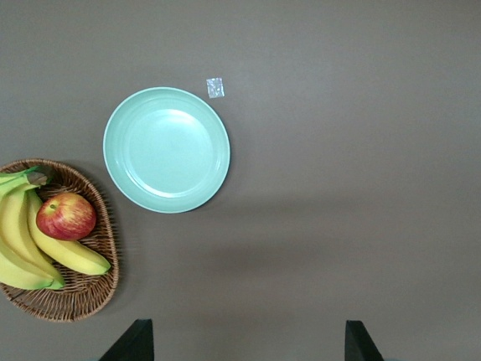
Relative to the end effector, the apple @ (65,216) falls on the left.
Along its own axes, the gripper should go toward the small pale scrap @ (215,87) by 0.078 metres to the left and 0.218 metres up.
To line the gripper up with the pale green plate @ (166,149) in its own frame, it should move 0.162 metres to the left and 0.120 metres up.
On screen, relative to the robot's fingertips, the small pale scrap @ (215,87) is higher.
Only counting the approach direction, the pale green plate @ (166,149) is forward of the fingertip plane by 0.379 metres.
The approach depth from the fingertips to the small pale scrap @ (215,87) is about 0.375 metres.
